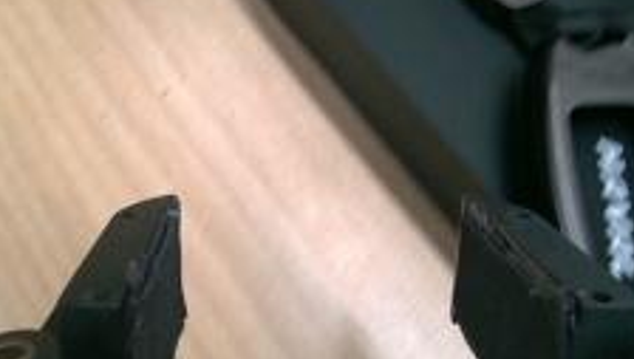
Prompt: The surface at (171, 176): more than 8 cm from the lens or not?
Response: Yes.

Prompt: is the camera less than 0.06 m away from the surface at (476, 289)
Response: No.

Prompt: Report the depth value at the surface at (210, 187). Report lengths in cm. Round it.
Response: 17 cm.

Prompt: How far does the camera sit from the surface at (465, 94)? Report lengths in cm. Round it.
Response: 18 cm.

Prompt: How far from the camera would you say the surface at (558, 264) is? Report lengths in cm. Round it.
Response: 8 cm.

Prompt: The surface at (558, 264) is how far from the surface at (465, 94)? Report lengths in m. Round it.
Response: 0.11 m.

